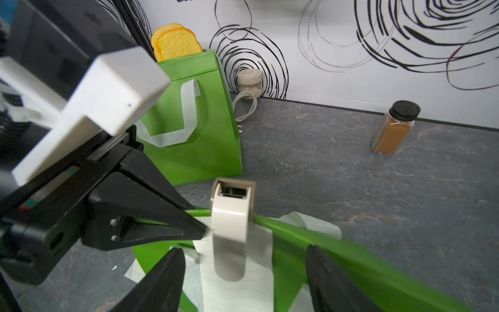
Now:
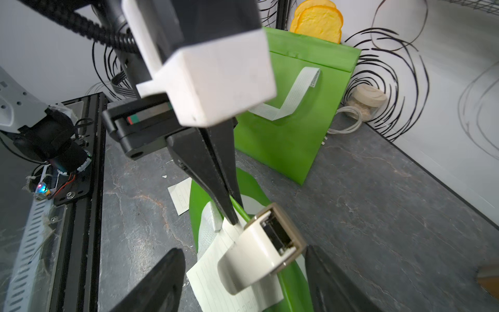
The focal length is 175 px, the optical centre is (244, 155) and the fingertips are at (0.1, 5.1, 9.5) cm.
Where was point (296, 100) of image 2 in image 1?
[192, 113]
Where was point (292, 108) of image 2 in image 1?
[194, 121]
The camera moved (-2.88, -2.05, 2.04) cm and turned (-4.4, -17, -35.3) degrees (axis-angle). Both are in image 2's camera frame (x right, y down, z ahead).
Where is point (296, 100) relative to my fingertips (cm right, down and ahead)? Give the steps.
Same point in image 1: (192, 113)
Lens distortion: small, but non-square pixels can throw off triangulation
Depth by eye ≈ 30.2 cm
Right of the camera ≈ 9.1 cm
Down from the camera ≈ -8.8 cm
From the fingertips = (right, down, depth) - fingertips = (9.1, -8.8, 30.2) - (0.1, 5.1, 9.5) = (9.0, -13.9, 20.7) cm
Between the fingers? no
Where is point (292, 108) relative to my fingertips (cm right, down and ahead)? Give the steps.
Same point in image 1: (194, 121)
Lens distortion: small, but non-square pixels can throw off triangulation
Depth by eye ≈ 31.1 cm
Right of the camera ≈ 8.6 cm
Down from the camera ≈ -7.8 cm
From the fingertips = (right, down, depth) - fingertips = (8.6, -7.8, 31.1) - (0.1, 5.1, 9.5) = (8.5, -12.9, 21.6) cm
Between the fingers? no
